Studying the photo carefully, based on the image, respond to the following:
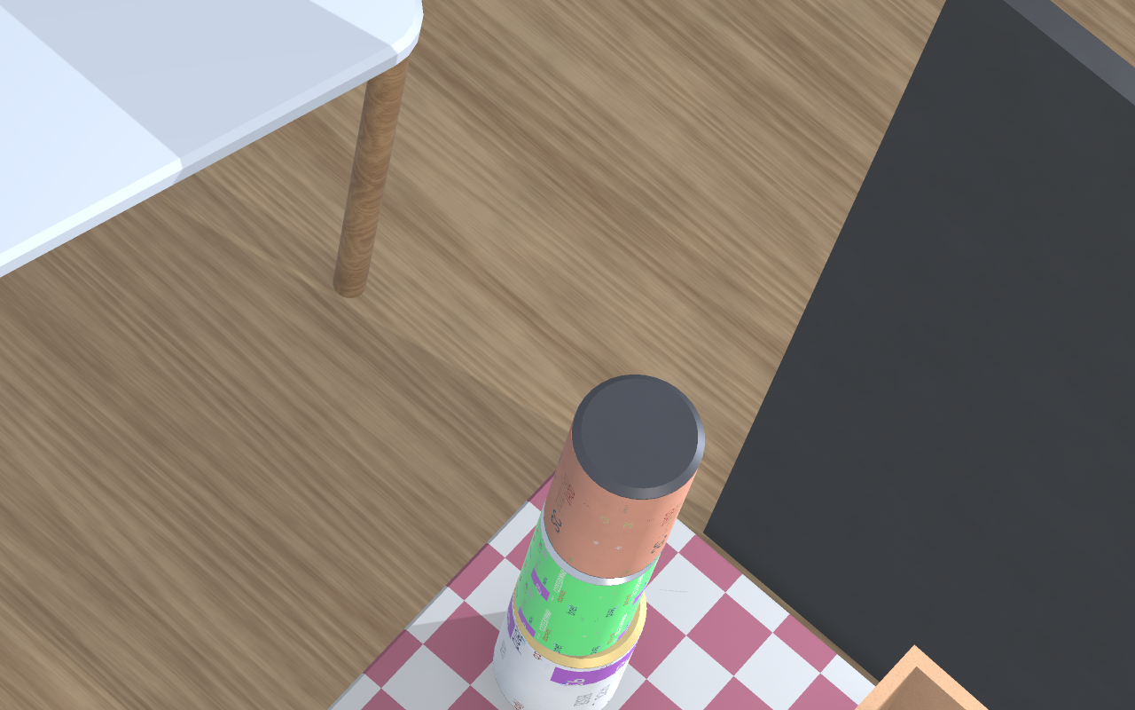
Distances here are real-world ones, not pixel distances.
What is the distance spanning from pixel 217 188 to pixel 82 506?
1.007 ft

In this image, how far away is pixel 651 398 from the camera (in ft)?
6.060

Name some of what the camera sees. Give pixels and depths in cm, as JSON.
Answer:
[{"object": "can", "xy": [622, 476], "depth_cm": 182.9}]

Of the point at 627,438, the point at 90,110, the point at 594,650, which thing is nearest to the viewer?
the point at 627,438

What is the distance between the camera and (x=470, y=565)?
2179 mm

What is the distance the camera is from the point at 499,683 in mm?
2143

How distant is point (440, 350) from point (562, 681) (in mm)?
1077

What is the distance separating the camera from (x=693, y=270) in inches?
125.52

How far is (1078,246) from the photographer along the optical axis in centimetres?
236.0

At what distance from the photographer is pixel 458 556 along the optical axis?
10.036 ft

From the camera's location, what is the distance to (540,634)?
2.033 meters

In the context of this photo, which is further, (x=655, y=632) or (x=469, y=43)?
(x=469, y=43)

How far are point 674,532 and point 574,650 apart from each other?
18.6 centimetres

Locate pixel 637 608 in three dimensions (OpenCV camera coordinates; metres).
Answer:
(0.039, 0.139, 2.064)

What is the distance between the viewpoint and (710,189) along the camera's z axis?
3.221m

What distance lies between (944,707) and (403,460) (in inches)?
42.32

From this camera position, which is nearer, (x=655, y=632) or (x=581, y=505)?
(x=581, y=505)

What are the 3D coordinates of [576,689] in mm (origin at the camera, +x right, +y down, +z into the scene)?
(5, 185, 2084)
